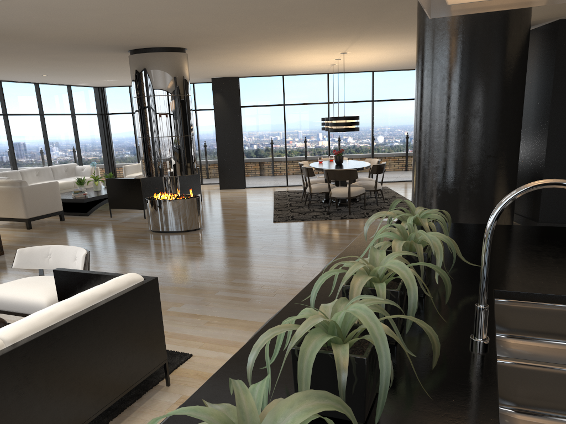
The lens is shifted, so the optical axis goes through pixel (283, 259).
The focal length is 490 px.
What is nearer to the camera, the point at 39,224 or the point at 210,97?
the point at 39,224

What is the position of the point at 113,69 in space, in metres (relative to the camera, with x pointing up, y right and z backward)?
(3.66, -3.29, -9.45)

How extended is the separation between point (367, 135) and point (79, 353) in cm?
1101

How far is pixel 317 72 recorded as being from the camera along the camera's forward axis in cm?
1160

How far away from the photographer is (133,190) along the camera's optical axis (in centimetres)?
896

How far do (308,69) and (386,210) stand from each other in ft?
13.6

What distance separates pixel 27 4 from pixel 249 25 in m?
2.36

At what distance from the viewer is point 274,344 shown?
1.29m

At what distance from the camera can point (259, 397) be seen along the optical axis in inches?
27.8

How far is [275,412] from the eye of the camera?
64cm

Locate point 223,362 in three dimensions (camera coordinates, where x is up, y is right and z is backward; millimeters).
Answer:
(-740, -428, -3478)

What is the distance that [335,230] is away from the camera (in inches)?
294

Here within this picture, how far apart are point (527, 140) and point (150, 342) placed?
6.37 m

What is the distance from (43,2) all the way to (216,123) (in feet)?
26.2

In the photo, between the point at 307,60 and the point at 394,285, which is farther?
the point at 307,60

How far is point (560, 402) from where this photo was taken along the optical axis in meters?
1.20

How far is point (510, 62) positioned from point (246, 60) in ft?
21.0

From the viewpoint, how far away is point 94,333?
252 centimetres

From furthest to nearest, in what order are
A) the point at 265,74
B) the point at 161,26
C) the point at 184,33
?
the point at 265,74 → the point at 184,33 → the point at 161,26

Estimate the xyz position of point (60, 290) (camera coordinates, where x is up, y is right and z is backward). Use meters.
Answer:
(-0.21, -1.49, -3.28)

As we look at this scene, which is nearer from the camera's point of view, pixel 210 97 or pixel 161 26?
pixel 161 26

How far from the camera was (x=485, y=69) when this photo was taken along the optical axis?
10.8 ft

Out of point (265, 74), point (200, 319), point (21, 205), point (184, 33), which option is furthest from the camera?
point (265, 74)
